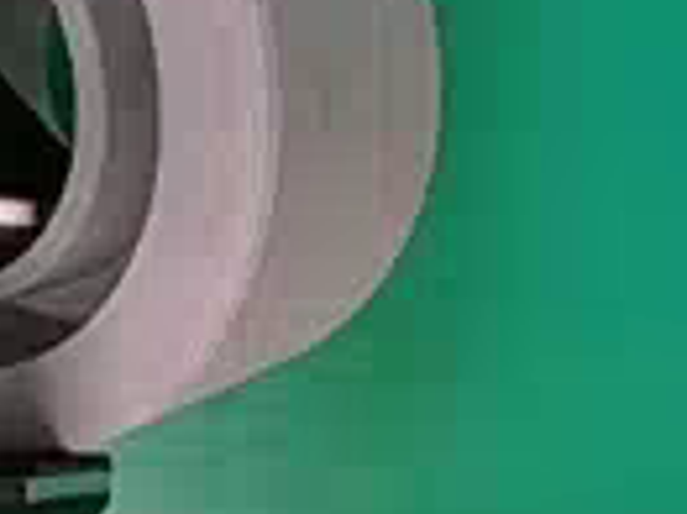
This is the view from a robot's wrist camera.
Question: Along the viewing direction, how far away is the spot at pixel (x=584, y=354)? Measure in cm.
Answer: 26.1 cm

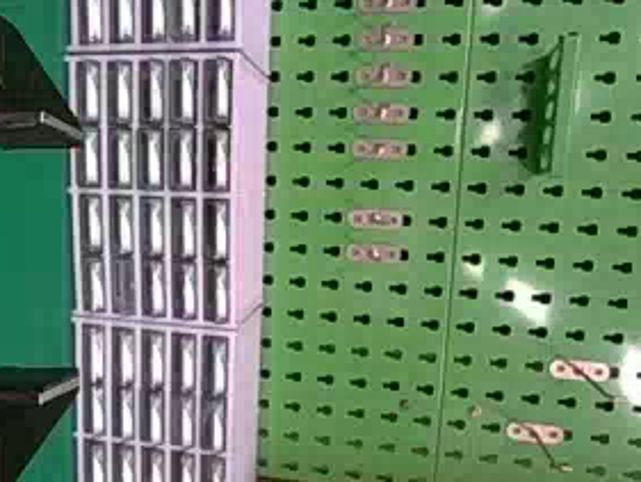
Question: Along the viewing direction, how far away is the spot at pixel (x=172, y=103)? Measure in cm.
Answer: 58.0 cm

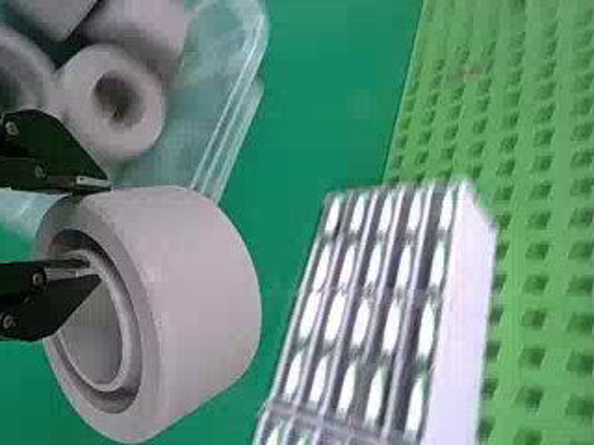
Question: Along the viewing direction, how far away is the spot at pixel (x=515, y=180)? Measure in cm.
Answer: 65.8 cm

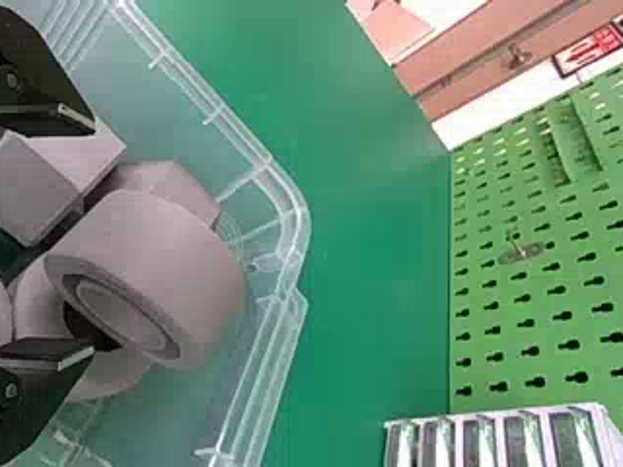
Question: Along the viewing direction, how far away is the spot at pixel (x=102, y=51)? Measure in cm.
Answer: 25.4 cm

